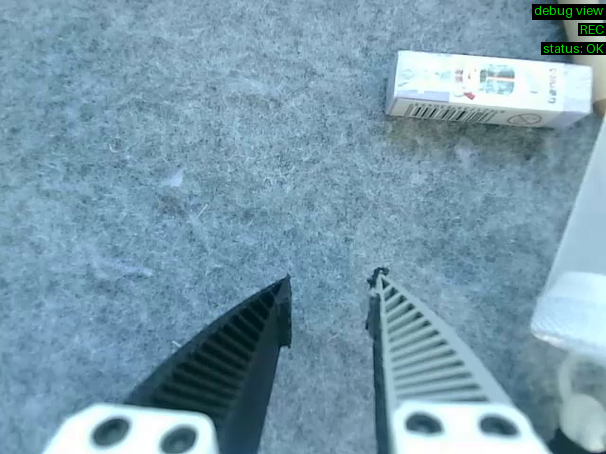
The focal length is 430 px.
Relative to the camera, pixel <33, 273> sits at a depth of 16 centimetres.
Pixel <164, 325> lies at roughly 16 centimetres from the camera.
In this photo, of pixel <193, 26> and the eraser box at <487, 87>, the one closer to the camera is the eraser box at <487, 87>.
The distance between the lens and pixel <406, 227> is 16 centimetres.
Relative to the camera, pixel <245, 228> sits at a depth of 16 centimetres.
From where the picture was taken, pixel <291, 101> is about 17 centimetres away.
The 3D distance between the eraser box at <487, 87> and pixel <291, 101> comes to 7 centimetres.
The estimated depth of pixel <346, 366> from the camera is 16 centimetres.
